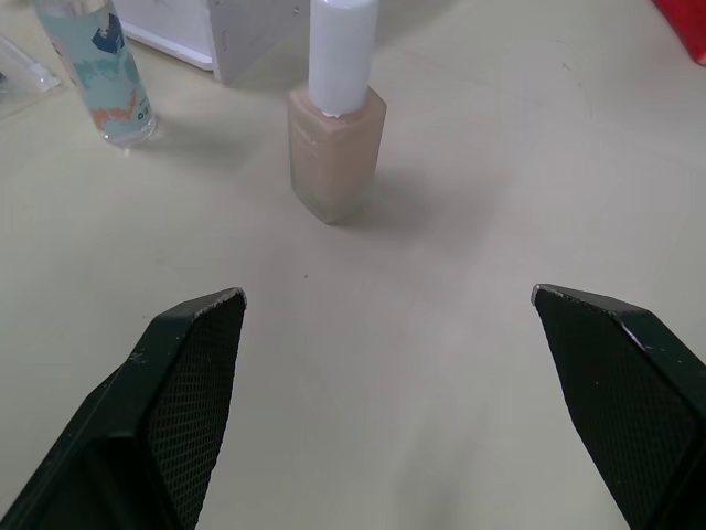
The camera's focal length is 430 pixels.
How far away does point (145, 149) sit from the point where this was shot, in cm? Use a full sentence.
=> Point (145, 149) is at a depth of 24.3 cm.
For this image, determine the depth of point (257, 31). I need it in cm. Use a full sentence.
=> The estimated depth of point (257, 31) from the camera is 28.3 cm.
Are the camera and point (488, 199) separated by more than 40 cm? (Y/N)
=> N
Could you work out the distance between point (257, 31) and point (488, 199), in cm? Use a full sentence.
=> Taking depth into account, point (257, 31) and point (488, 199) are 18.3 cm apart.
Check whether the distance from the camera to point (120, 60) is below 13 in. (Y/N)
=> Y
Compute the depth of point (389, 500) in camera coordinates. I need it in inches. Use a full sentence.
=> The range from the camera to point (389, 500) is 6.2 in.
